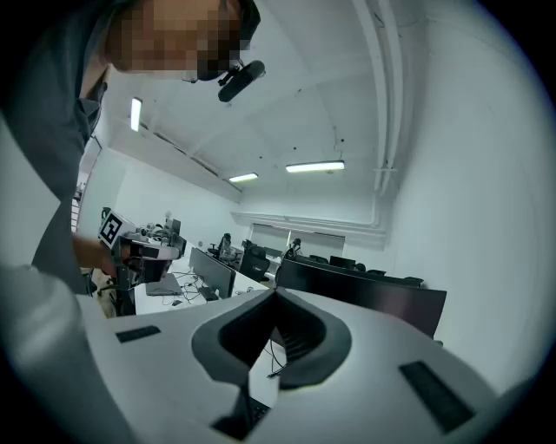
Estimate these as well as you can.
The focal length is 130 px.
estimated depth of the surface at (384, 220): 2.4 m
the surface at (336, 238) distance from lens: 3.2 m
distance between the surface at (339, 137) and the surface at (384, 220): 1.9 m
the surface at (339, 137) depth (from camera): 2.0 m
closer to camera (the surface at (370, 117) vs the surface at (183, 116)): the surface at (370, 117)
real distance the surface at (365, 238) to the surface at (183, 116): 4.9 m
the surface at (365, 238) depth from viewpoint: 2.7 m
the surface at (388, 191) camera distance: 2.4 m
